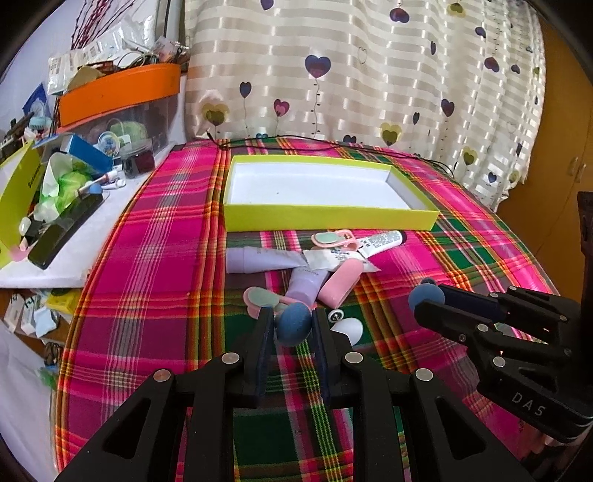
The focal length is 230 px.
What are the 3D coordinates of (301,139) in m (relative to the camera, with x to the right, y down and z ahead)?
(0.018, -0.294, 0.537)

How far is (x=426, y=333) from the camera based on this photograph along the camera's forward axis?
172 millimetres

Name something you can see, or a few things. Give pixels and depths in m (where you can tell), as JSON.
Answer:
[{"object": "lilac tube", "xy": [259, 260], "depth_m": 0.194}, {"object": "pink clip", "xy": [335, 238], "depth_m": 0.222}, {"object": "yellow-green carton", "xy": [16, 200]}, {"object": "blue puff", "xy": [292, 322], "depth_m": 0.116}, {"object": "white tube", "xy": [381, 240], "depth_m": 0.238}, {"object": "yellow tray", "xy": [330, 219], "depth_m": 0.254}]

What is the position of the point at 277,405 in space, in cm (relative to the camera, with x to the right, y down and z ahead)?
(-1.1, 9.9, 12.7)

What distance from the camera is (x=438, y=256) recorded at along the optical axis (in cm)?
25.3

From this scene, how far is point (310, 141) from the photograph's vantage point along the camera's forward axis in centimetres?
53.3

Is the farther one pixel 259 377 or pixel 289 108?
pixel 289 108

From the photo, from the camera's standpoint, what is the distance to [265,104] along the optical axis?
0.50m

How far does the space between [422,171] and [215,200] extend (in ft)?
1.69

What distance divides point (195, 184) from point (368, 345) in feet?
1.05

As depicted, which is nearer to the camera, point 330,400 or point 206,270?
point 330,400

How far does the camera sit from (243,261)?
0.19 m

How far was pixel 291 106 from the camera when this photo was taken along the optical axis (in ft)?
1.68

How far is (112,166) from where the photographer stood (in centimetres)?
35.1

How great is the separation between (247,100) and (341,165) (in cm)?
33.4

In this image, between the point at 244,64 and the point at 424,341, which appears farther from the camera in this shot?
the point at 244,64

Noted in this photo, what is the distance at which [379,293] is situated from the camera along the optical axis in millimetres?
202
